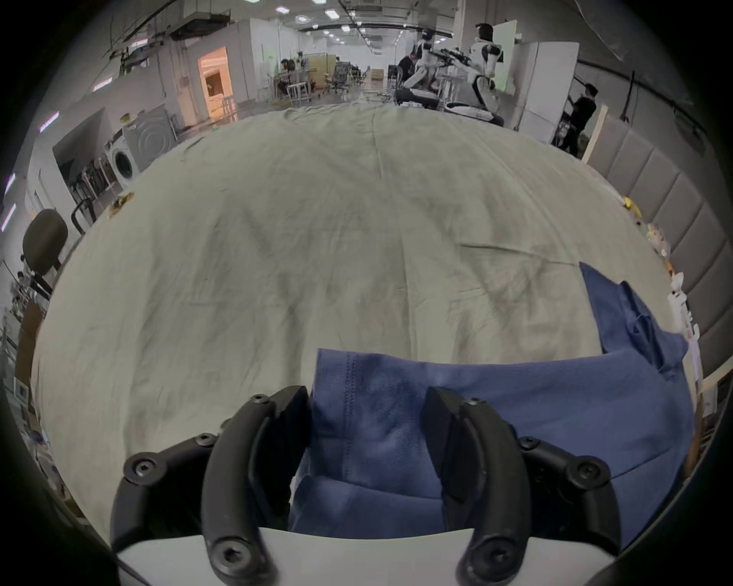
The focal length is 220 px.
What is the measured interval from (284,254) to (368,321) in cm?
8.2

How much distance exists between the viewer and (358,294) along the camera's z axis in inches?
5.29

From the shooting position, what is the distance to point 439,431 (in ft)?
0.317

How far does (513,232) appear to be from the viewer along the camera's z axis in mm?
180

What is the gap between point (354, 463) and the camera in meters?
0.102

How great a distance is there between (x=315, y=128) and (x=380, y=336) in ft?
1.456

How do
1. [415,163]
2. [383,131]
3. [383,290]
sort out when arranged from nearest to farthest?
[383,290] < [415,163] < [383,131]

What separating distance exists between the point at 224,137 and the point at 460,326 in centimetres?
68.1

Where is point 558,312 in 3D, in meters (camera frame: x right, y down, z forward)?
(0.156, 0.015, 0.132)

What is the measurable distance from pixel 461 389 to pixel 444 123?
0.617 meters

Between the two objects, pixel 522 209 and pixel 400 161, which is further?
pixel 400 161

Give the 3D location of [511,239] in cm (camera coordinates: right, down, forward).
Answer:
(13.7, -5.2, 17.4)

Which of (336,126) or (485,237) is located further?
(336,126)

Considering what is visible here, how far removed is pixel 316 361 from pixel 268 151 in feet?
1.125

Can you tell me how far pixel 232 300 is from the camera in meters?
0.132

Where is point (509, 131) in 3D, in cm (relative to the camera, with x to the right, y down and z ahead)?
(52.1, -59.5, 53.6)

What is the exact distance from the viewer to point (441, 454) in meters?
0.089

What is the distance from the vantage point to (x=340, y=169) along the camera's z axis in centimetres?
22.8

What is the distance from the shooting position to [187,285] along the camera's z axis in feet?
0.453

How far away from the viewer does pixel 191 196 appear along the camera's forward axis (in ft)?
0.715

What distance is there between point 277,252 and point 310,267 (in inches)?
1.30

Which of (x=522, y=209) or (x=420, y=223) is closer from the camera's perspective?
(x=420, y=223)

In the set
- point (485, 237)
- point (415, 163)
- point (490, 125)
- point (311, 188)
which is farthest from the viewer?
point (490, 125)
